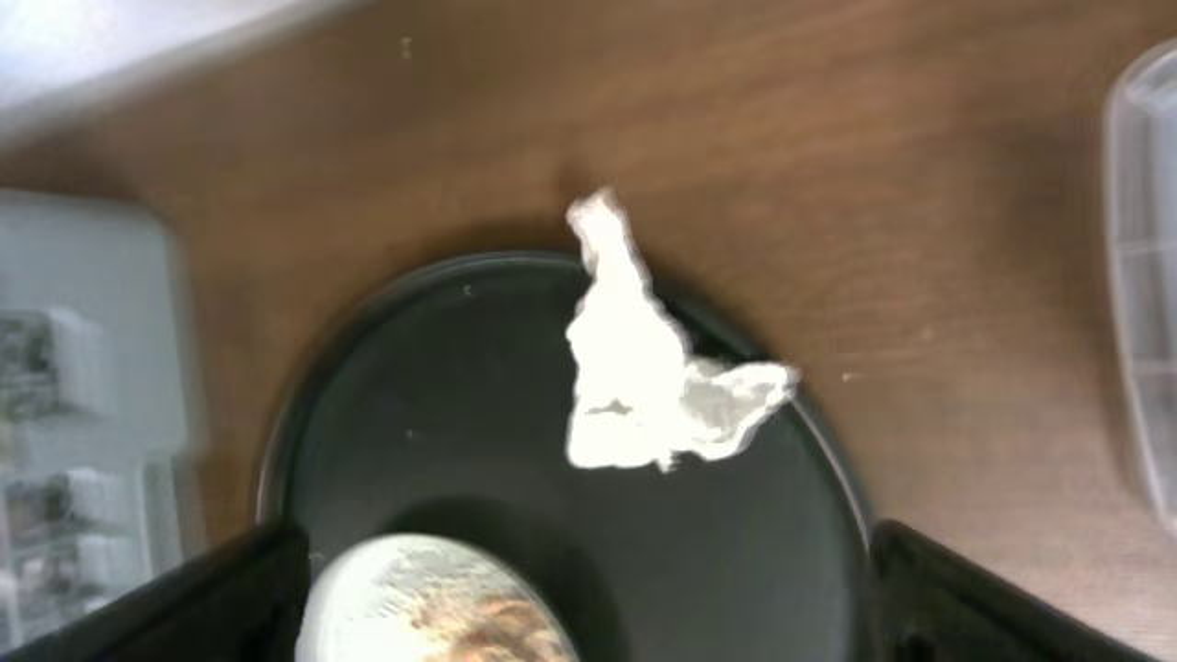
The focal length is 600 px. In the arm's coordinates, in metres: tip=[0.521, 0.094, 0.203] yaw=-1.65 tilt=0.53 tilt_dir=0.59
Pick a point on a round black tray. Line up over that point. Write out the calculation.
Round black tray: at (692, 563)
Going straight down, the gripper lands at: (725, 399)
Gap right in the image ≈ -0.018 m
Gap up in the image ≈ -0.087 m
Image right, in the arm's axes = (cos(yaw), sin(yaw)) = (cos(-1.65), sin(-1.65)) = (-0.079, -0.997)
Image up, in the arm's axes = (-sin(yaw), cos(yaw)) = (0.997, -0.079)
Move = gap right × image right + gap up × image up = -0.018 × (-0.079, -0.997) + (-0.087) × (0.997, -0.079) = (-0.085, 0.025) m
Target = tip + move = (0.521, 0.094) + (-0.085, 0.025) = (0.436, 0.119) m
Distance to move = √((-0.085)² + 0.025²) = 0.089 m
Lined up already (within 0.02 m)? 0.089 ≥ 0.02, so no
